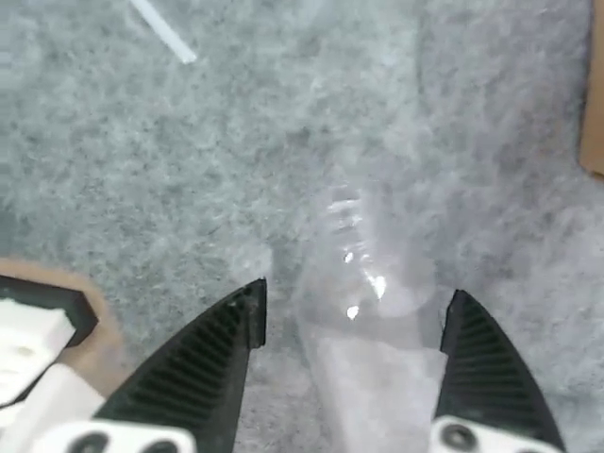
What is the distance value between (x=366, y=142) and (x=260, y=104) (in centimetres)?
3.4

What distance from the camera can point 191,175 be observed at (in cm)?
13.0

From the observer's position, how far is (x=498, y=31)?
0.403ft

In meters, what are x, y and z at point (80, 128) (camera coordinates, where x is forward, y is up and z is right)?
(0.124, 0.029, -0.067)

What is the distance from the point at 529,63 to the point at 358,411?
134 mm

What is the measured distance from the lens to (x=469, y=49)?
0.124 meters

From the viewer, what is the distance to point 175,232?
13.6 centimetres

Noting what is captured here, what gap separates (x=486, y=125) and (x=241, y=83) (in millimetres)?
75

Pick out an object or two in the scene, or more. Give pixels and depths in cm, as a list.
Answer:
- blurred bottle [351,237]: 14.1 cm

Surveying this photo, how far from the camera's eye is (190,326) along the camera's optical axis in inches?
4.28

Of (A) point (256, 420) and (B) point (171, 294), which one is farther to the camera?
(A) point (256, 420)

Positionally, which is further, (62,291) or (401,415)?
(401,415)

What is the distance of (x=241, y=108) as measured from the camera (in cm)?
12.5

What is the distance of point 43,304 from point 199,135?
0.076 metres

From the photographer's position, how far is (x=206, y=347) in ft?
0.337

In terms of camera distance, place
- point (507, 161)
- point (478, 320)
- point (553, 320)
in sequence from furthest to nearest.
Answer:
1. point (553, 320)
2. point (507, 161)
3. point (478, 320)

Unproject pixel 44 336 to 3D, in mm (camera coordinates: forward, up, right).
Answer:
(133, -34, -83)

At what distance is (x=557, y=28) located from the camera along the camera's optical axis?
124mm
